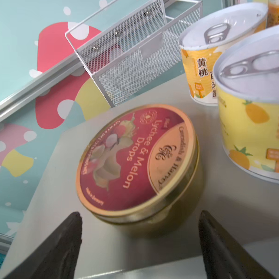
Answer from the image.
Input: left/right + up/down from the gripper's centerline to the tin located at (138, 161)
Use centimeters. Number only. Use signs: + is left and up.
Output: +0.0, +2.2
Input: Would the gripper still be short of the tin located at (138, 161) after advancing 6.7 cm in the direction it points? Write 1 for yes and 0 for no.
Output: 0
